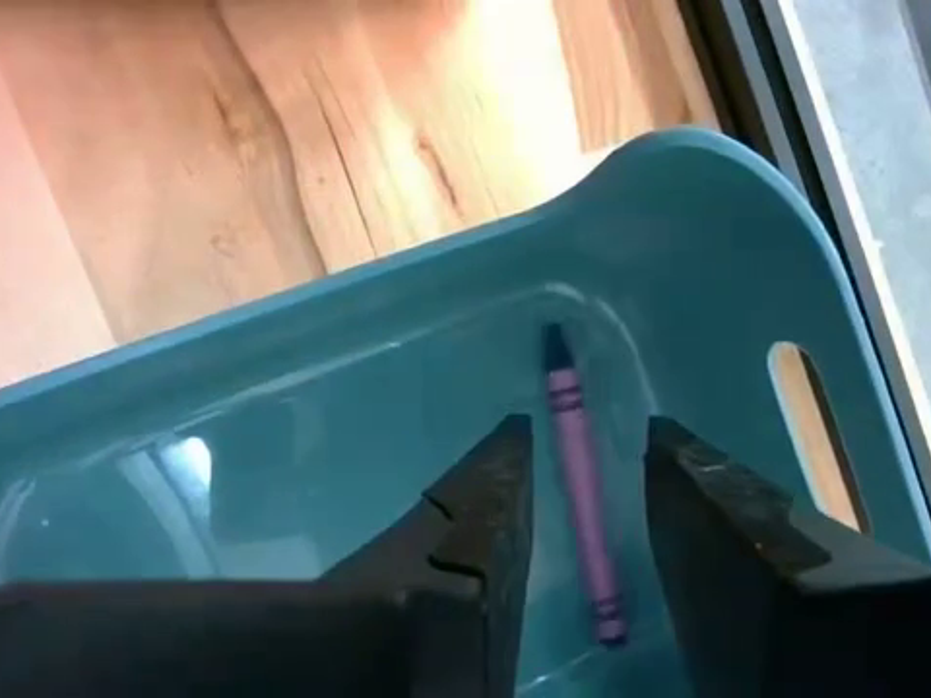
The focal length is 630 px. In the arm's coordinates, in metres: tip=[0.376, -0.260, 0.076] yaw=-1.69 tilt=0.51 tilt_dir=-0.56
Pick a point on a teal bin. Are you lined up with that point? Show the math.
Teal bin: pixel (739, 272)
Spot straight below the gripper: (521, 433)
Gap right in the image ≈ 0.036 m
Gap up in the image ≈ 0.036 m
Image right, in the arm's axes = (cos(yaw), sin(yaw)) = (cos(-1.69), sin(-1.69)) = (-0.119, -0.993)
Image up, in the arm's axes = (-sin(yaw), cos(yaw)) = (0.993, -0.119)
Move = gap right * image right + gap up * image up = 0.036 * (-0.119, -0.993) + 0.036 * (0.993, -0.119) = (0.031, -0.040) m
Goal = tip + move = (0.376, -0.260) + (0.031, -0.040) = (0.407, -0.300) m
Length of the move = sqrt(0.031^2 + (-0.040)^2) = 0.051 m
Lined up (within 0.02 m)? 0.051 >= 0.02, so no
